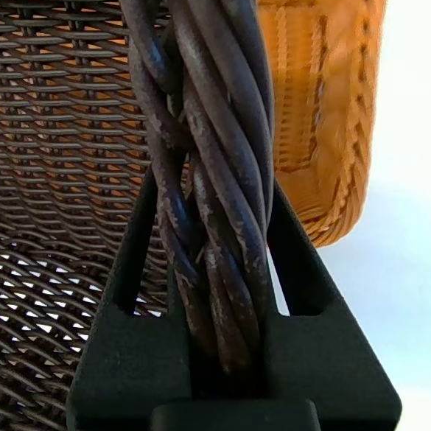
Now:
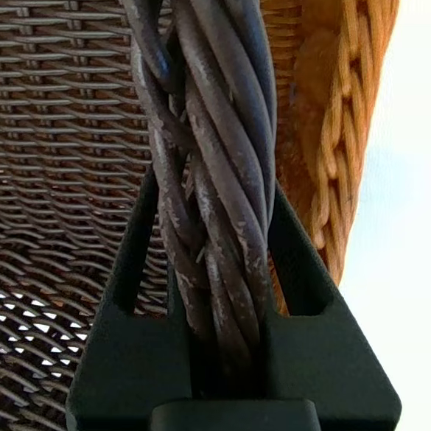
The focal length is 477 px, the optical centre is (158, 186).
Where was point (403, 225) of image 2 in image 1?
[410, 205]
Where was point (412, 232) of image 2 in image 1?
[418, 210]
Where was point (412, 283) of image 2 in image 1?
[423, 253]
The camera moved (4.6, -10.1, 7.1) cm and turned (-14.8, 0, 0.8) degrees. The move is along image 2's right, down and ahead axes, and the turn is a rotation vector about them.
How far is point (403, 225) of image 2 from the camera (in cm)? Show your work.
In image 1: (410, 205)
Lens distortion: small
With the camera's turn undone = (410, 205) rotated by (14.8, 0, -0.8) degrees = (416, 76)
Disparity in y = 76 - 225 = -149 px
Pixels from centre = 76 - 186 = -110 px
Depth = (focal length * move down - pixels from centre * move ahead) / disparity = (477 * (-10.1) - (-110) * 7.1) / (-149) = (-4817.7 - (-781)) / (-149) = -4036.7 / (-149) = 27.1 cm
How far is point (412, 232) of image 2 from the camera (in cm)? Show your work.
In image 1: (418, 210)
Lens distortion: small
With the camera's turn undone = (418, 210) rotated by (14.8, 0, -0.8) degrees = (423, 82)
Disparity in y = 82 - 232 = -150 px
Pixels from centre = 82 - 186 = -104 px
Depth = (focal length * move down - pixels from centre * move ahead) / disparity = (477 * (-10.1) - (-104) * 7.1) / (-150) = (-4817.7 - (-738.4)) / (-150) = -4079.3 / (-150) = 27.2 cm
